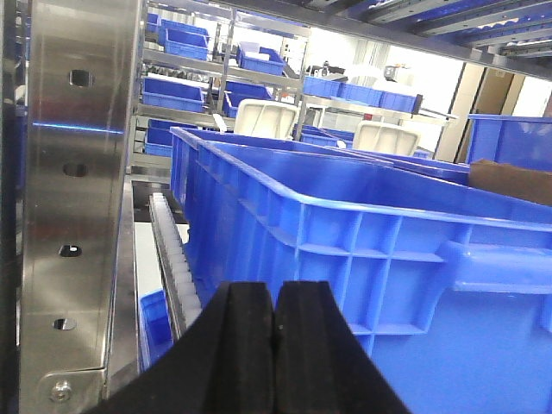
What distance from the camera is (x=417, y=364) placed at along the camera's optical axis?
289 mm

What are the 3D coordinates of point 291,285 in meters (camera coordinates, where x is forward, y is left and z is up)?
(0.102, -0.006, -0.024)

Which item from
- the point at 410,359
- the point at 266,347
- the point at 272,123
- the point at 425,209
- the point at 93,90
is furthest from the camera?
the point at 272,123

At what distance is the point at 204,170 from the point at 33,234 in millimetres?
257

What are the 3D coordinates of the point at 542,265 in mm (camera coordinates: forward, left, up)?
(271, -174, -49)

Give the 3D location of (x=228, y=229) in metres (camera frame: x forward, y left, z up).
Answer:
(0.366, 0.033, -0.037)

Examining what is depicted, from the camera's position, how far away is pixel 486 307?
0.945 feet

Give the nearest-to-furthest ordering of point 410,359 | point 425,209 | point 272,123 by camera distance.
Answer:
1. point 410,359
2. point 425,209
3. point 272,123

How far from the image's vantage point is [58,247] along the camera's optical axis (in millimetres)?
248

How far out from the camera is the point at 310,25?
0.962 m

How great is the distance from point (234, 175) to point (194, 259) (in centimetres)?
19.0

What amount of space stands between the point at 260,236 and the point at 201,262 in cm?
20.4

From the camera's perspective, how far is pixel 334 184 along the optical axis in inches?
27.41

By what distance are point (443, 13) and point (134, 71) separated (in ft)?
3.149

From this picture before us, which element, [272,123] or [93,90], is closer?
[93,90]

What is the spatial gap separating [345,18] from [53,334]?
96.9 centimetres

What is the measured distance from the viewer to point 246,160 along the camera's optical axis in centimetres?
63.8

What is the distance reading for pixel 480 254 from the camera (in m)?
0.258

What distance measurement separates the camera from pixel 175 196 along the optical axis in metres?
0.704

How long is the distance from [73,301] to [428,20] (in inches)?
41.68

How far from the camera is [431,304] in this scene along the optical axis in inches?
10.73

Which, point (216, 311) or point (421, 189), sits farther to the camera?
point (421, 189)

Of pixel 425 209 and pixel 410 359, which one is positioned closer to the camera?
pixel 410 359
